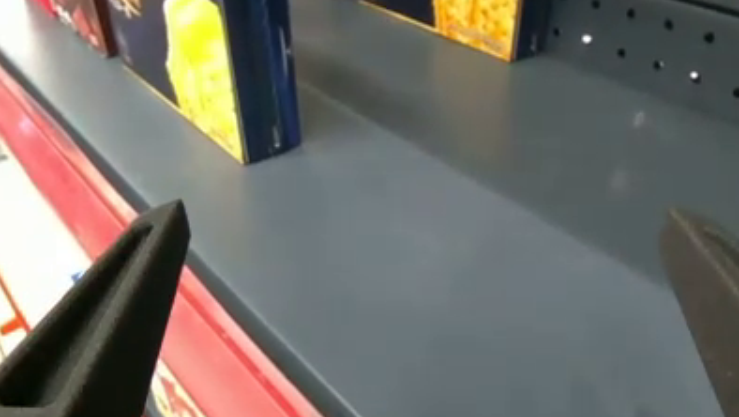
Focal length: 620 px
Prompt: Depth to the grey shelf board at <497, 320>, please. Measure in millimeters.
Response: approximately 235 millimeters

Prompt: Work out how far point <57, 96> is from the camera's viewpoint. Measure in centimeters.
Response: approximately 38.1 centimeters

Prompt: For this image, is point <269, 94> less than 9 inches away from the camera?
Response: nope

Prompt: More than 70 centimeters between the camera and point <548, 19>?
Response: nope

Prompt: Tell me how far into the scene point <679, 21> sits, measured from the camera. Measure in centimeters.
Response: approximately 38.8 centimeters

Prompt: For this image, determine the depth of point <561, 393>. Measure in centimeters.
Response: approximately 20.7 centimeters

